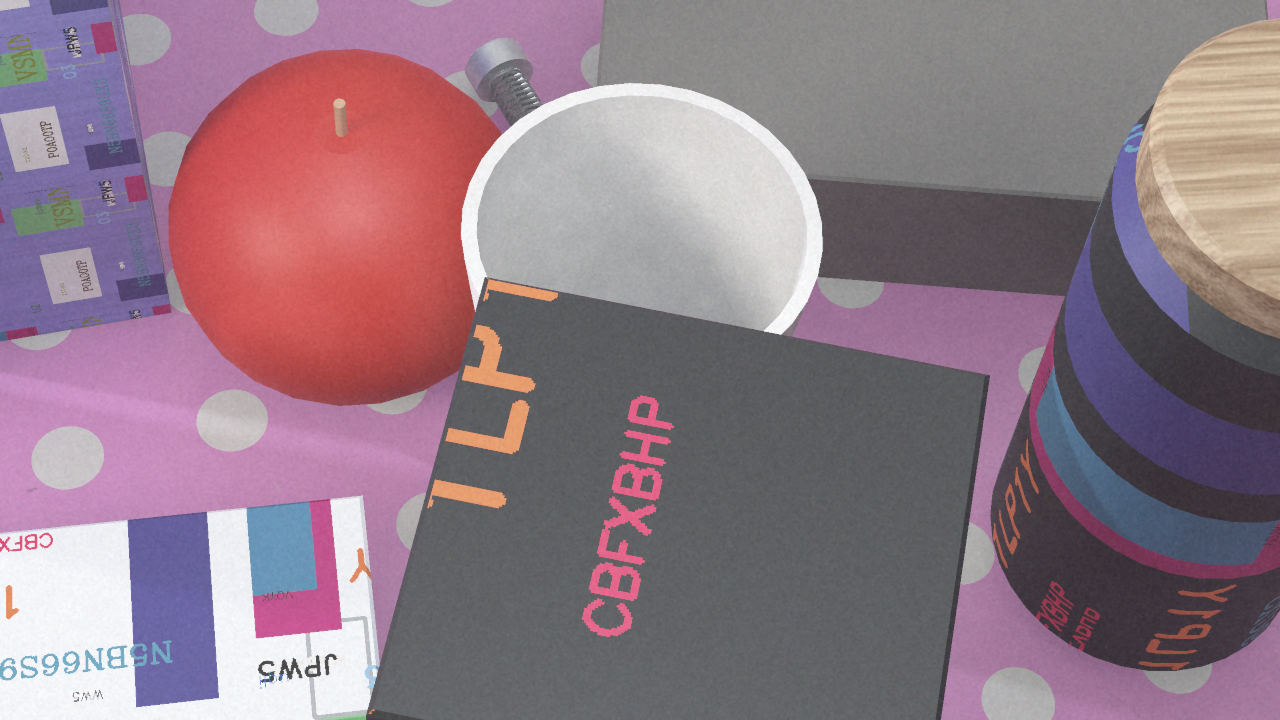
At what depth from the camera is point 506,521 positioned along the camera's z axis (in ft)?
1.109

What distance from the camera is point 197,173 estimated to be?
0.538 metres

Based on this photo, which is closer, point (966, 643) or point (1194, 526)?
point (1194, 526)

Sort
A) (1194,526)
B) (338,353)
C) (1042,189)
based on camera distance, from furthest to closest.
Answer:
(1042,189) > (338,353) > (1194,526)

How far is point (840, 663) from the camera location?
330 mm

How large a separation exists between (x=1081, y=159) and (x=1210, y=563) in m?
0.114

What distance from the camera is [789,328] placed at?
477 millimetres

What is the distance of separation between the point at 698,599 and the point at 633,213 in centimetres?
20.8

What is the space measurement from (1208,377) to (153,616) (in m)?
0.216

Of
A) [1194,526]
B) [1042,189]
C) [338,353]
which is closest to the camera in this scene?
[1194,526]

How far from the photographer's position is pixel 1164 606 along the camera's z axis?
523 millimetres

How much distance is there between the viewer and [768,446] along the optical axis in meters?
0.346

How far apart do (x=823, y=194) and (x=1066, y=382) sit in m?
0.099

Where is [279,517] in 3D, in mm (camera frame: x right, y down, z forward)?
(-75, 33, 522)

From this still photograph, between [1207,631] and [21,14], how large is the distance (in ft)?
0.908

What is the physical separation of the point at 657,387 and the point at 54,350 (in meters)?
0.273

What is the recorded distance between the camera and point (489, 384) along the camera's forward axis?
34.9 cm

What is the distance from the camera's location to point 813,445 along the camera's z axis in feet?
1.137

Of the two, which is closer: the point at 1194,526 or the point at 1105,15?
the point at 1194,526

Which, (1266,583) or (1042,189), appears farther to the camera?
(1042,189)

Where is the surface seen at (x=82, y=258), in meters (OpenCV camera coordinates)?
(-0.126, -0.023, 0.563)

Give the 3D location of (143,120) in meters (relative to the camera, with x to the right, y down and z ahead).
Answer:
(-0.123, -0.059, 0.619)

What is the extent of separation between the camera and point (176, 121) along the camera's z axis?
0.619 m
